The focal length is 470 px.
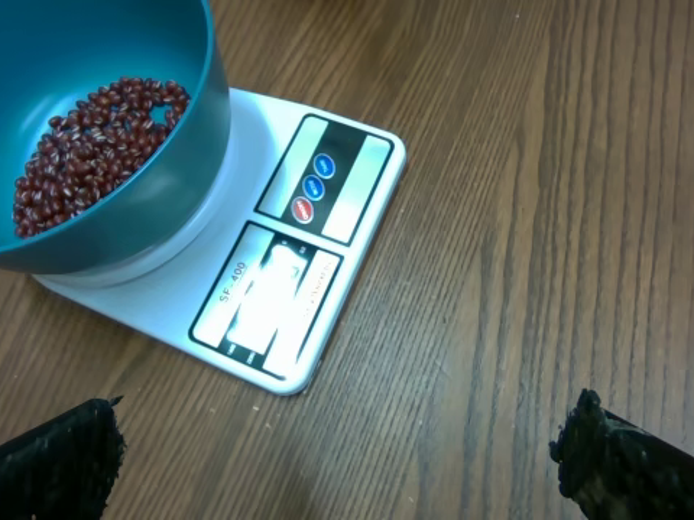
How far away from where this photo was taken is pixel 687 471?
0.217 ft

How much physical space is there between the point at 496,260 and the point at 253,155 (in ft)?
0.472

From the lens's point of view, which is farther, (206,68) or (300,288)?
(300,288)

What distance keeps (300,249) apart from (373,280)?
42mm

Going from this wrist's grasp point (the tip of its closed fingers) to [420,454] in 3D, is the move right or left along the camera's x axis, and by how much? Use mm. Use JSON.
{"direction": "right", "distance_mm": 34}

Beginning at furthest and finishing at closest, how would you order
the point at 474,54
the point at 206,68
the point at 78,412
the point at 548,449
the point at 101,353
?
the point at 474,54 > the point at 101,353 > the point at 548,449 > the point at 206,68 > the point at 78,412

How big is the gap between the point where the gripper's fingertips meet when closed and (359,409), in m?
0.135

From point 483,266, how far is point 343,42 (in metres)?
0.184

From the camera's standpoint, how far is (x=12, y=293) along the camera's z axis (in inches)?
11.12

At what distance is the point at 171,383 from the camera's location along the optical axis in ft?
0.799

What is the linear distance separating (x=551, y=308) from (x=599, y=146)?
100mm

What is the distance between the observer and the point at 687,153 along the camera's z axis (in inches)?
9.79

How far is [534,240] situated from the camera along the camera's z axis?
24.3 centimetres

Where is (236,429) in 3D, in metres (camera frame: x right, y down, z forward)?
(-0.054, 0.083, 0.229)

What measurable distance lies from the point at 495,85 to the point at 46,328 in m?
0.301

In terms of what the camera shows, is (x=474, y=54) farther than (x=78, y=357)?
Yes

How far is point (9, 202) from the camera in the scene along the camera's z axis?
0.833 feet

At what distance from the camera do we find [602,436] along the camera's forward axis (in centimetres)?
8.6

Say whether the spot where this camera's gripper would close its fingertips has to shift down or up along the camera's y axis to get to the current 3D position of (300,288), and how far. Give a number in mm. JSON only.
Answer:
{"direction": "up", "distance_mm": 20}

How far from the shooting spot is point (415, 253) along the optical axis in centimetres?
25.0

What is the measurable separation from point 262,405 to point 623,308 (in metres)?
0.182

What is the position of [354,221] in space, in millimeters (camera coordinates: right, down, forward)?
(4, -20, 246)

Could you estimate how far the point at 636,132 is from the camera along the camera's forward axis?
258 mm

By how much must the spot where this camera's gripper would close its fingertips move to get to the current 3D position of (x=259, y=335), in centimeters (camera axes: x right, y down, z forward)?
(-4.2, 0.3, 13.3)

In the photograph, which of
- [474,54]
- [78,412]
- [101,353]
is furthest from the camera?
[474,54]

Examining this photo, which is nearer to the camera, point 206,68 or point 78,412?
point 78,412

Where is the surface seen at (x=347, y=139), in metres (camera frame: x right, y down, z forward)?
(0.000, -0.067, 0.263)
